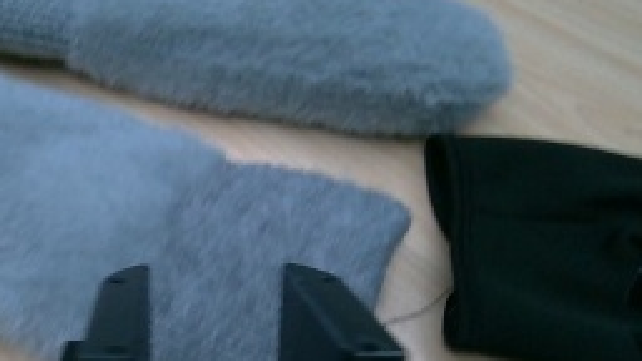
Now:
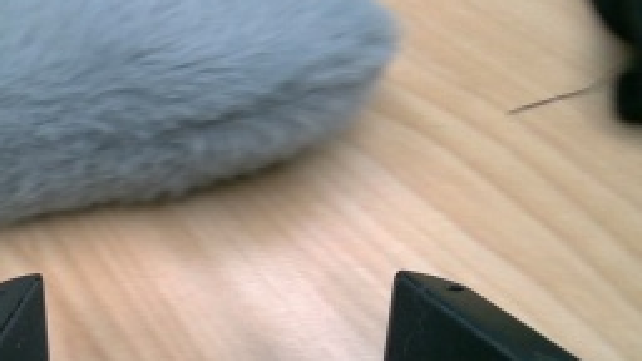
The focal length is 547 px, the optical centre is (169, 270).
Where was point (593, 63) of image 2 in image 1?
[429, 279]
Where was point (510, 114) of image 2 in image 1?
hidden
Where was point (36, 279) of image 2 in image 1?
on the gripper
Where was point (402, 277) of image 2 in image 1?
on the gripper
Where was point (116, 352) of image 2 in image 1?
out of view
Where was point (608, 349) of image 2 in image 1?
out of view
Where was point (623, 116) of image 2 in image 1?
[450, 344]
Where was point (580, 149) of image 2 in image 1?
out of view
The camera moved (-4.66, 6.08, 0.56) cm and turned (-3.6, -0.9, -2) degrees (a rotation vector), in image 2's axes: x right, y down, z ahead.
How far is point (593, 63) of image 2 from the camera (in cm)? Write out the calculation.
Same point in image 1: (429, 279)
Lens distortion: small
With the camera's turn undone = (429, 279) rotated by (3.6, 0.9, 2) degrees = (440, 254)
Disparity in y = 254 − 63 = 191 px
Pixels from centre = 254 − 270 = -16 px
Depth = (focal length × move down − pixels from centre × move ahead) ÷ disparity = (547 × 6.08 − (-16) × 0.56) ÷ 191 = (3325.76 − (-8.96)) ÷ 191 = 3334.72 ÷ 191 = 17.5 cm
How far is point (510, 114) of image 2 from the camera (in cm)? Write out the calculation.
Same point in image 1: hidden, so can't triangulate
Estimated depth ≈ 16.3 cm
